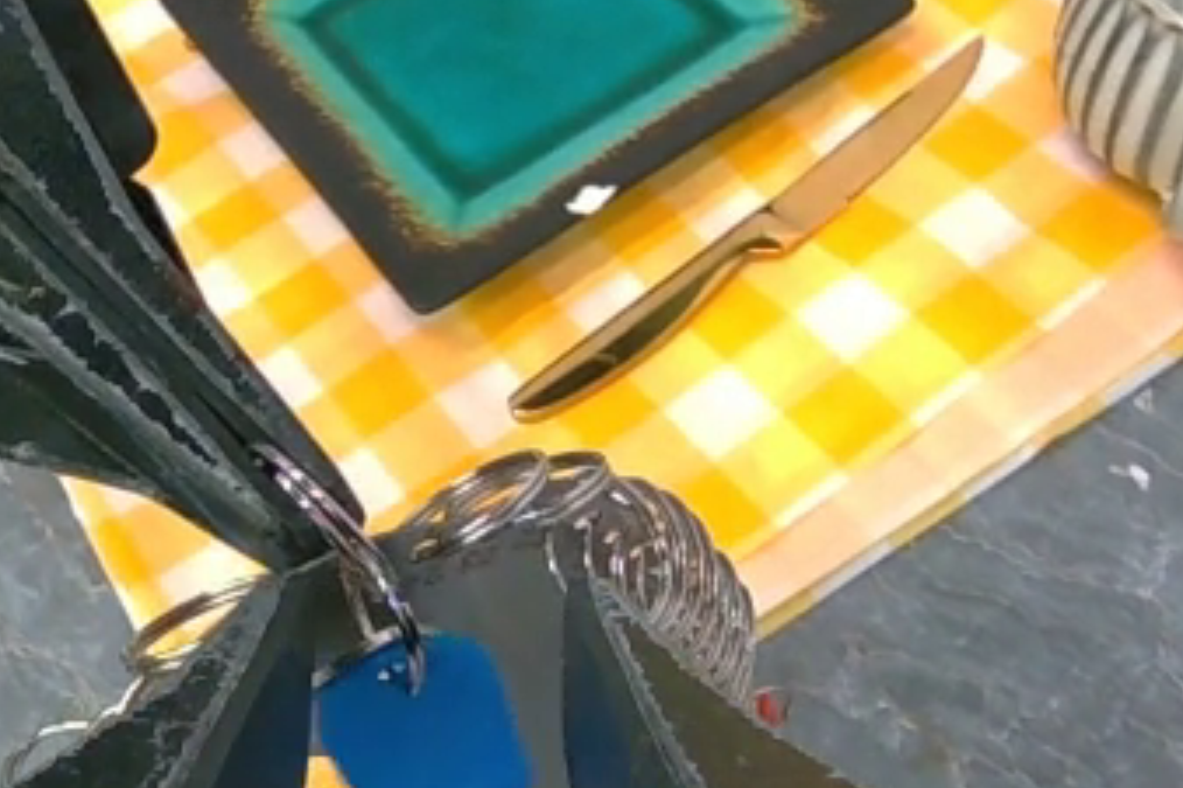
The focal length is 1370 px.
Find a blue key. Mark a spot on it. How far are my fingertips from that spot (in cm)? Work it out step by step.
Where the fingertips would meet: pixel (438, 615), depth ≈ 14.9 cm
Blue key: pixel (435, 761), depth ≈ 15.9 cm
Forward = object depth − fingertip depth = 15.9 − 14.9 = 1.0 cm
Right of the fingertips ≈ 0.0 cm
Down from the fingertips ≈ 1.8 cm
Straight-line distance = √(forward² + right² + down²) = √(1.0² + 0.0² + 1.8²) = 2.1 cm
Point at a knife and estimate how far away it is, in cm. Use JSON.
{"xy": [876, 141], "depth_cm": 45.9}
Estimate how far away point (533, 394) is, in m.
0.430
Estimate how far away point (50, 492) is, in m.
0.452
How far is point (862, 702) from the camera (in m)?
0.367
